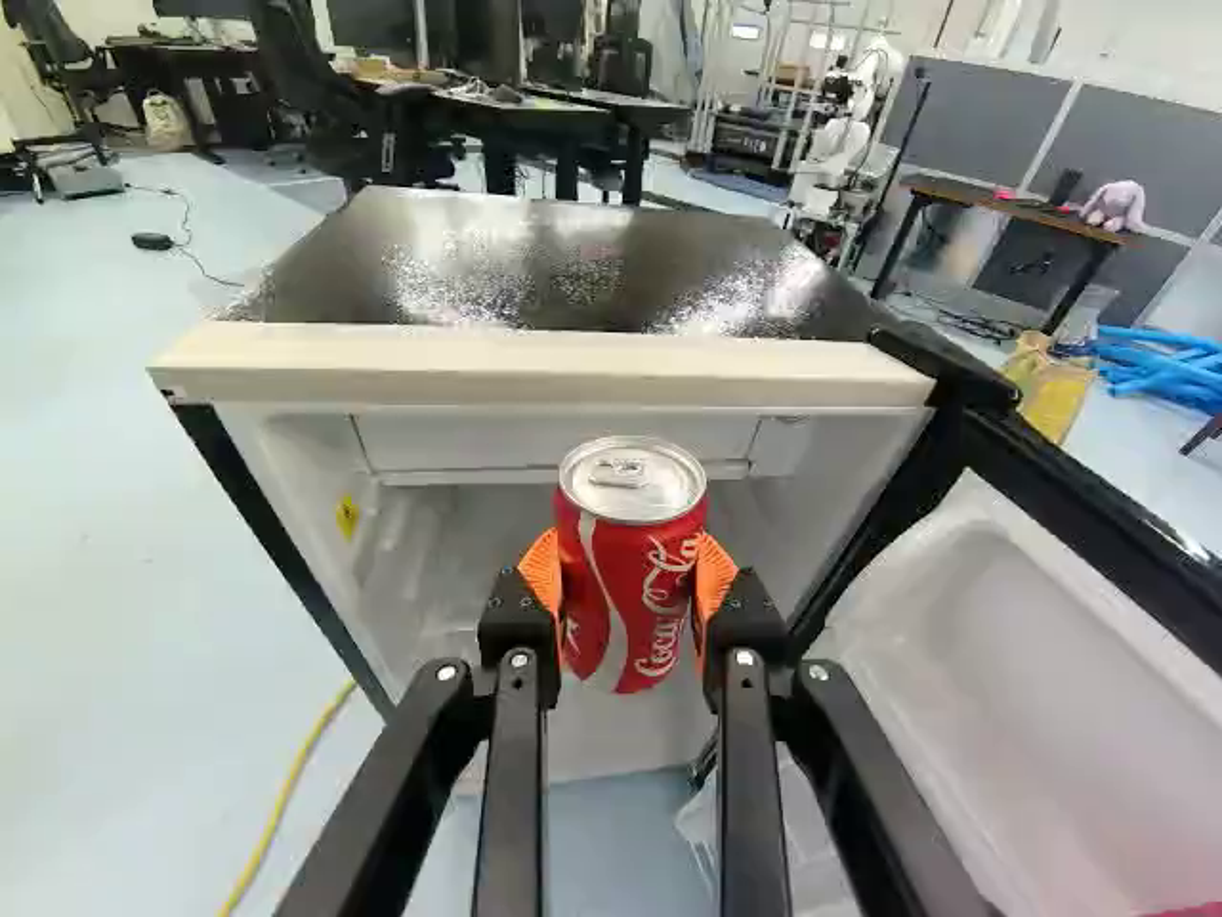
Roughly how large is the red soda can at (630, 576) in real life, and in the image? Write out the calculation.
Physical size ≈ 11.0 cm
Endpoints: (630, 436), (630, 692)
Apparent size = 692 - 436 = 256 px
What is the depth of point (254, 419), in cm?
24.5
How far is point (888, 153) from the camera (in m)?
2.482
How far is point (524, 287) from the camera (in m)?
0.322
